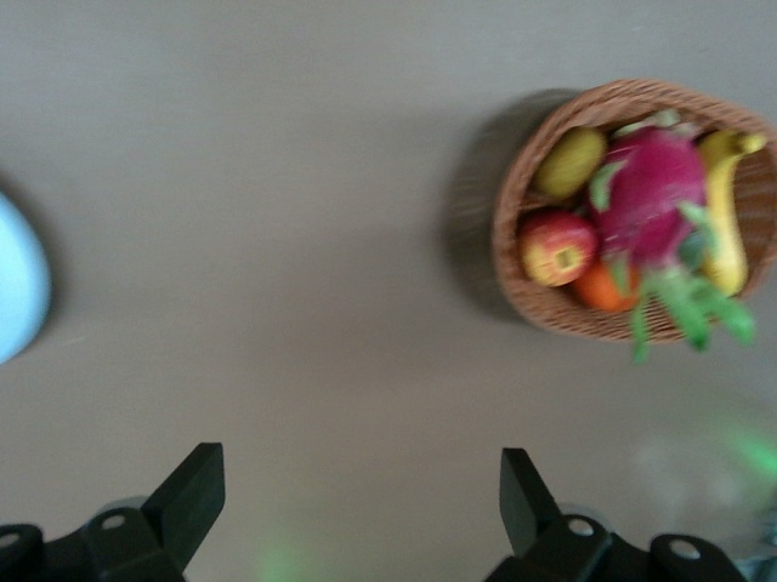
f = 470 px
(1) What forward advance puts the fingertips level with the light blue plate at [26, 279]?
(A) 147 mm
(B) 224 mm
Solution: (B)
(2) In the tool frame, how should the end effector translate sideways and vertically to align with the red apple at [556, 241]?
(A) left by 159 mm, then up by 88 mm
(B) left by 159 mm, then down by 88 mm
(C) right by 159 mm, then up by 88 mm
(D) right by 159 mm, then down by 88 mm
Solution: (C)
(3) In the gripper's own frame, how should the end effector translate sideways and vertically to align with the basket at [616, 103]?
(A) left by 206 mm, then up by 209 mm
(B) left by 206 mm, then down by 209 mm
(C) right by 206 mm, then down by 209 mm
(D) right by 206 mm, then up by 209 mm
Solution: (D)
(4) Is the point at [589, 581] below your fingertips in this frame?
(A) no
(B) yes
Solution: (B)
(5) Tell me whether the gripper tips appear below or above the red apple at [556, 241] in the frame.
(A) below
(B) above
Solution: (A)
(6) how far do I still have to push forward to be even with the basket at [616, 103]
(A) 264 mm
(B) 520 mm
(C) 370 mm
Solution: (A)
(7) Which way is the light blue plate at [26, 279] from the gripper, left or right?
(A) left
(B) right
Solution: (A)
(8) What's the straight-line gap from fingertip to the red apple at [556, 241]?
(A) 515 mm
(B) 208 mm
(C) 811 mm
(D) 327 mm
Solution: (D)
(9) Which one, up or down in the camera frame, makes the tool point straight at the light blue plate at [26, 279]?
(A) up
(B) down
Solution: (A)
